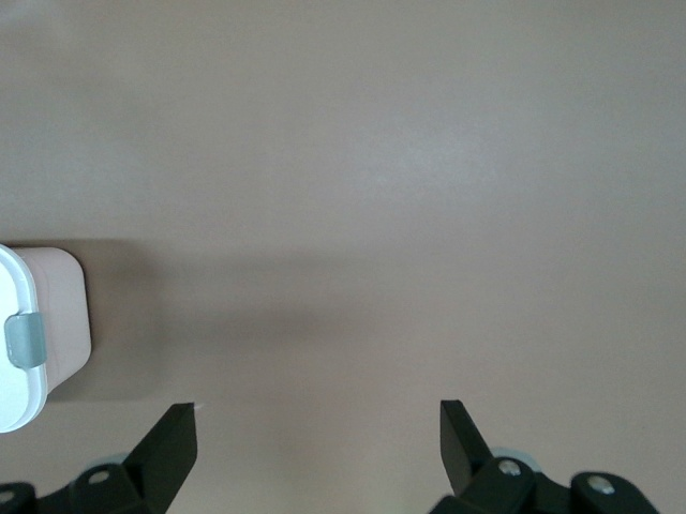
**Report the point-to-point distance between the point at (218,389) and the point at (287,93). I need it in cm. Return JSON.**
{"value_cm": 45.4}

**Distance of the point at (218,389) from the lens in cm? Return JSON.**
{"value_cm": 64.3}

**How far away does the point at (306,170) sit from the point where this was shot in cm? Return JSON.**
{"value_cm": 59.1}

**Depth estimate for the point at (93,44), please. I need it in cm. Return JSON.**
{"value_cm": 57.8}

**Any idea how far the point at (93,44) is from the point at (635,110) in cm? Return JSON.**
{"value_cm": 75.7}

**Give me the depth of the point at (483,206). I need it in cm. Return JSON.**
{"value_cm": 58.7}

